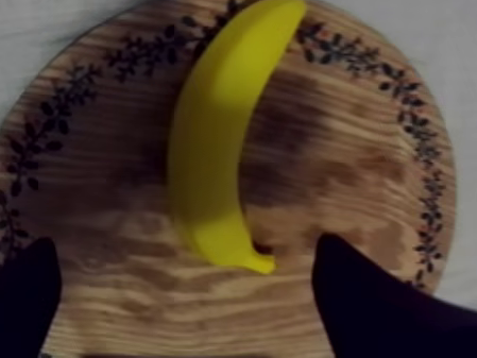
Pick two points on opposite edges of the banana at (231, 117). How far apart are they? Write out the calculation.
Actual size ≈ 12.2 cm
Endpoints: (215, 263), (244, 8)
Size in pixels = √((244 - 215)² + (263 - 8)²) = 257 px
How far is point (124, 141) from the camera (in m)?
0.20
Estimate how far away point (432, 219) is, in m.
0.24
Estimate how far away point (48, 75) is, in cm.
18.2
